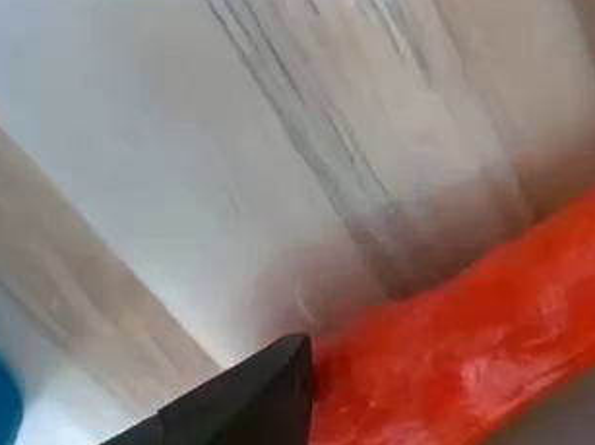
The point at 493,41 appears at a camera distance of 9.9 centimeters.
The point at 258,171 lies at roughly 11.8 centimeters from the camera.
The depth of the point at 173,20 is 10.4 centimeters.
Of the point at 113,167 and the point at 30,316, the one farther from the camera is the point at 30,316.
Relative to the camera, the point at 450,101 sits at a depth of 10.5 centimeters.
